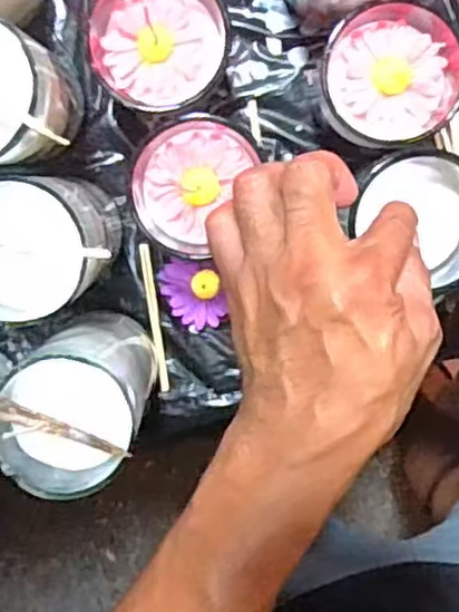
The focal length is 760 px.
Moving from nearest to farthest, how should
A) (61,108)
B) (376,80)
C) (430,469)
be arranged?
1. (376,80)
2. (61,108)
3. (430,469)

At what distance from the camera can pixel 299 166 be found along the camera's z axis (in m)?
0.326

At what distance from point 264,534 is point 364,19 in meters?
0.256

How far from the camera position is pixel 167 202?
394 mm

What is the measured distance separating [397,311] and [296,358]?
46 mm

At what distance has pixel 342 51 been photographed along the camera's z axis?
38.4cm

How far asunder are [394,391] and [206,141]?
0.525 ft

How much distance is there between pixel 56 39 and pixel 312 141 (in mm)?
164

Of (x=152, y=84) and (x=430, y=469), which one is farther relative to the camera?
(x=430, y=469)

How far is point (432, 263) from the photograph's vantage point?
1.297 feet

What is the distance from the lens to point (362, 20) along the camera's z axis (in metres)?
0.385

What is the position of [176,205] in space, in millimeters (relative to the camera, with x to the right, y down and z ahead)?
(-28, -53, 394)

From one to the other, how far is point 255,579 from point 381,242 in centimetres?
15.1

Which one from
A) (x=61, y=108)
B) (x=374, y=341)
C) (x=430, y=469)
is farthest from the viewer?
(x=430, y=469)

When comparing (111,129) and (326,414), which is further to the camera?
(111,129)

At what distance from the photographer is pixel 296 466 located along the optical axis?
1.068 ft

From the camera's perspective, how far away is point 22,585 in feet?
4.232

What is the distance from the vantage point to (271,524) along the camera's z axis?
32.4 centimetres

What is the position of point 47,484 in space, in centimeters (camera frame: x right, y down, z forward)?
(-8.4, 8.2, 35.5)

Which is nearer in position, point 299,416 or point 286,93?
point 299,416

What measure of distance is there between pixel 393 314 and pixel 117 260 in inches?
8.00

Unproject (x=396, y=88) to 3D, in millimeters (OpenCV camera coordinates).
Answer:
(84, -110, 378)

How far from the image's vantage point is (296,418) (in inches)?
12.78
